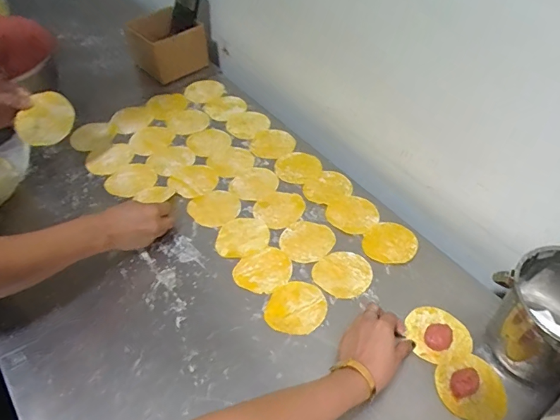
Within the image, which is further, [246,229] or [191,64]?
[191,64]

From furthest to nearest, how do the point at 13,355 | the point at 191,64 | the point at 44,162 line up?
the point at 191,64
the point at 44,162
the point at 13,355

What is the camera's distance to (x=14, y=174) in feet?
2.16

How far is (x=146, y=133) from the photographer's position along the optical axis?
78.3 cm

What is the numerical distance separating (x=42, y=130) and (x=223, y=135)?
0.991ft

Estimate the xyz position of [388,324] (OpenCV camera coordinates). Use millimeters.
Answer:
(133, 140, 527)

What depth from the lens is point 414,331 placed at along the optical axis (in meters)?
0.58

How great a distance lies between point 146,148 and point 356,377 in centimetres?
53.3

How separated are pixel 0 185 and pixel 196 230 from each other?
311 mm

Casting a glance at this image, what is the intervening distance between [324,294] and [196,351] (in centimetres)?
19.2

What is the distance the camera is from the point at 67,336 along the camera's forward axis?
0.58m

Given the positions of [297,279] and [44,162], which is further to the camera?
[44,162]

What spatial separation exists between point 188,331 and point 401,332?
28.4cm

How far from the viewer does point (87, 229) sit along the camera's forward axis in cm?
57.3

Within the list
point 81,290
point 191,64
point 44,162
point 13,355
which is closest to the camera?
point 13,355

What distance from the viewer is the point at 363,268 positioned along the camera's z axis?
25.30 inches

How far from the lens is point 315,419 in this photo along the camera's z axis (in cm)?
40.5

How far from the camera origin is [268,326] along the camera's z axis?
1.926 feet

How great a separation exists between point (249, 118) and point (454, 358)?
54.0 cm

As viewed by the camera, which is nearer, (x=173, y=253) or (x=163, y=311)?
(x=163, y=311)

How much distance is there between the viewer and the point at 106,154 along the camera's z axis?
0.75 metres

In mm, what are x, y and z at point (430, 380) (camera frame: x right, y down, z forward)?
(189, 214, 540)

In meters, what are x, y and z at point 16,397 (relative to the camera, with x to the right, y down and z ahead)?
(-0.327, 0.232, 0.533)
